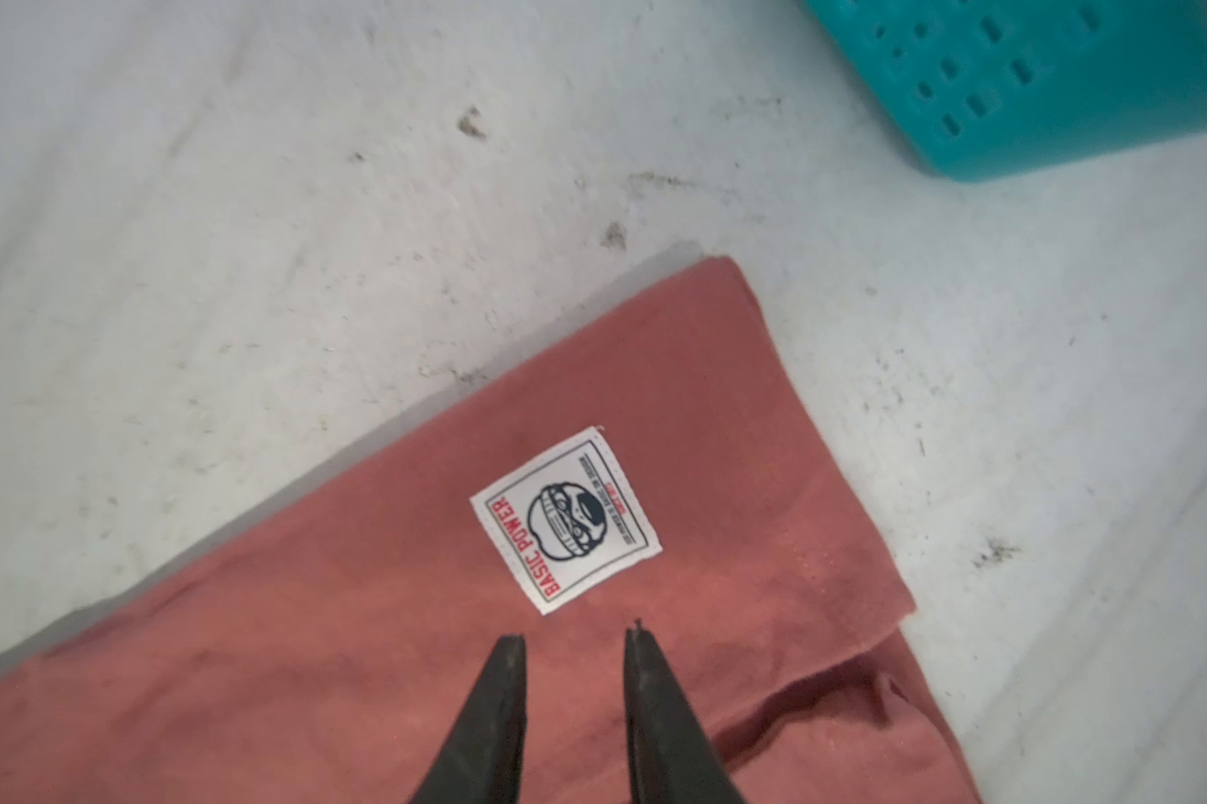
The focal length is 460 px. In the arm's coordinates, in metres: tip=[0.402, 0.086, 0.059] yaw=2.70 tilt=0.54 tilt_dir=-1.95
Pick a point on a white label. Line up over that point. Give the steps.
White label: at (563, 519)
Going straight down, the gripper lands at: (579, 592)
Offset right in the picture ≈ -0.005 m
Offset up in the picture ≈ 0.021 m
Picture right, in the arm's axes = (cos(yaw), sin(yaw)) = (cos(2.70), sin(2.70)) = (-0.904, 0.427)
Picture up, in the arm's axes = (-sin(yaw), cos(yaw)) = (-0.427, -0.904)
Move = offset right × picture right + offset up × picture up = -0.005 × (-0.904, 0.427) + 0.021 × (-0.427, -0.904) = (-0.004, -0.021) m
Goal = tip + move = (0.402, 0.086) + (-0.004, -0.021) = (0.398, 0.065) m
Distance to move = √((-0.004)² + (-0.021)²) = 0.021 m
Lined up to begin with (within 0.02 m)? 0.021 ≥ 0.02, so no
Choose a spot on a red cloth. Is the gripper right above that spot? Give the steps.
Red cloth: at (268, 688)
Going straight down, the gripper lands at: (579, 592)
Offset right in the picture ≈ -0.093 m
Offset up in the picture ≈ -0.027 m
Picture right, in the arm's axes = (cos(yaw), sin(yaw)) = (cos(2.70), sin(2.70)) = (-0.904, 0.427)
Picture up, in the arm's axes = (-sin(yaw), cos(yaw)) = (-0.427, -0.904)
Move = offset right × picture right + offset up × picture up = -0.093 × (-0.904, 0.427) + (-0.027) × (-0.427, -0.904) = (0.096, -0.015) m
Goal = tip + move = (0.402, 0.086) + (0.096, -0.015) = (0.498, 0.071) m
Distance to move = √(0.096² + (-0.015)²) = 0.097 m
Lined up (within 0.02 m)? 0.097 ≥ 0.02, so no
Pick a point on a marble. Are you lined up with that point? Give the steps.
Marble: at (236, 259)
Going straight down, the gripper lands at: (579, 592)
Offset right in the picture ≈ -0.108 m
Offset up in the picture ≈ 0.095 m
Picture right, in the arm's axes = (cos(yaw), sin(yaw)) = (cos(2.70), sin(2.70)) = (-0.904, 0.427)
Picture up, in the arm's axes = (-sin(yaw), cos(yaw)) = (-0.427, -0.904)
Move = offset right × picture right + offset up × picture up = -0.108 × (-0.904, 0.427) + 0.095 × (-0.427, -0.904) = (0.057, -0.132) m
Goal = tip + move = (0.402, 0.086) + (0.057, -0.132) = (0.459, -0.046) m
Distance to move = √(0.057² + (-0.132)²) = 0.144 m
Lined up (within 0.02 m)? 0.144 ≥ 0.02, so no
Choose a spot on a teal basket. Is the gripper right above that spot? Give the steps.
Teal basket: at (1011, 86)
Going straight down, the gripper lands at: (579, 592)
Offset right in the picture ≈ 0.100 m
Offset up in the picture ≈ 0.118 m
Picture right, in the arm's axes = (cos(yaw), sin(yaw)) = (cos(2.70), sin(2.70)) = (-0.904, 0.427)
Picture up, in the arm's axes = (-sin(yaw), cos(yaw)) = (-0.427, -0.904)
Move = offset right × picture right + offset up × picture up = 0.100 × (-0.904, 0.427) + 0.118 × (-0.427, -0.904) = (-0.141, -0.064) m
Goal = tip + move = (0.402, 0.086) + (-0.141, -0.064) = (0.261, 0.022) m
Distance to move = √((-0.141)² + (-0.064)²) = 0.155 m
Lined up (within 0.02 m)? 0.155 ≥ 0.02, so no
